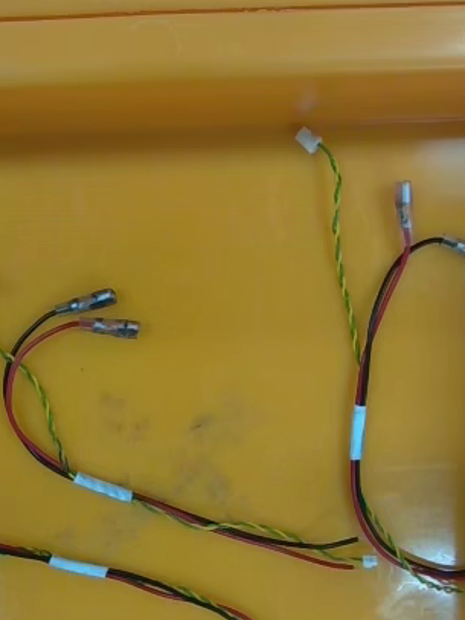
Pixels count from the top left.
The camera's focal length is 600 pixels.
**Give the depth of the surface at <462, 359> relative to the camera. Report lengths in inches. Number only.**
9.5

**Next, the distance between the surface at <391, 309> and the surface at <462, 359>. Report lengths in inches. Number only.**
1.4

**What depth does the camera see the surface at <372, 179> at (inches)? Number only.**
8.8

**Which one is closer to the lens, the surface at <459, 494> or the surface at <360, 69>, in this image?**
surface at <360, 69>

